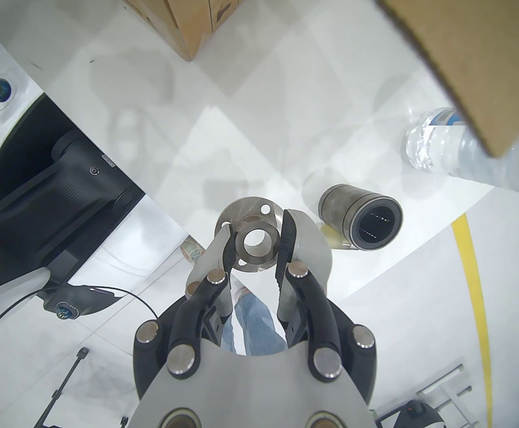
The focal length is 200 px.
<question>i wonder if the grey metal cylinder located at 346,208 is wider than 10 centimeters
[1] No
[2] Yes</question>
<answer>[1]</answer>
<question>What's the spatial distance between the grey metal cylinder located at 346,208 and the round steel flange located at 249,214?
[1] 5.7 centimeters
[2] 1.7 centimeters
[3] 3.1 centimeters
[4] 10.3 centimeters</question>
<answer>[4]</answer>
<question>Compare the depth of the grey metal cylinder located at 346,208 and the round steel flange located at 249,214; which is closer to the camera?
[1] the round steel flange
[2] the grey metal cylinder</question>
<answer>[1]</answer>
